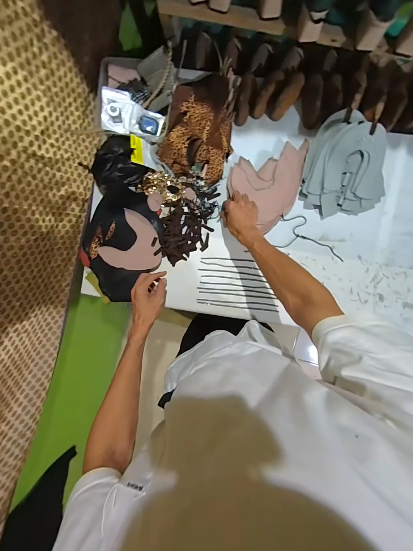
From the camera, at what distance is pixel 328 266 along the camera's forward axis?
66.9 centimetres

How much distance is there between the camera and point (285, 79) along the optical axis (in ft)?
2.07

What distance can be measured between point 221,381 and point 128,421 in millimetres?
191

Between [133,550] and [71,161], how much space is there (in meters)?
0.82

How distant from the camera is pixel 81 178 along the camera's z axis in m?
0.74

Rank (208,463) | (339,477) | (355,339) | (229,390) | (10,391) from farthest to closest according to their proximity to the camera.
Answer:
1. (10,391)
2. (229,390)
3. (355,339)
4. (208,463)
5. (339,477)

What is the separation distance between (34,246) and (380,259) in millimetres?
959

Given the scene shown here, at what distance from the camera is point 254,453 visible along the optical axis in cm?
21.4

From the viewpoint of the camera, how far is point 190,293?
0.69 metres

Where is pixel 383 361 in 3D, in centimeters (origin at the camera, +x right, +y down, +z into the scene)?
(19.2, 9.3, 25.2)

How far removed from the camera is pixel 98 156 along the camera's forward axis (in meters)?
0.60

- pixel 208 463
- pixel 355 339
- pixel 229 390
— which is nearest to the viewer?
pixel 208 463

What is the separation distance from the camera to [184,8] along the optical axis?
1.842ft

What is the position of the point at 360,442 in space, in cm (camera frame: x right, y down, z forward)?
(12.9, 14.0, 19.4)

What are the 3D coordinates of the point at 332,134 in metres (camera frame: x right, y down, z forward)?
(0.319, -0.357, 0.590)

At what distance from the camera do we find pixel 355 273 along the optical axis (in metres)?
0.67

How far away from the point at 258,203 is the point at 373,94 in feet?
1.31

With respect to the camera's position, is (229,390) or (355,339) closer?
(355,339)

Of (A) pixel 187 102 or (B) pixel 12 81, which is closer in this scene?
(B) pixel 12 81

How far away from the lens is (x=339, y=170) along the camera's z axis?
61.3cm

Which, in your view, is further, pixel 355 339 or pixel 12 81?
pixel 12 81

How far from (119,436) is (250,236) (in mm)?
463

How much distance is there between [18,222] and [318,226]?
783 millimetres
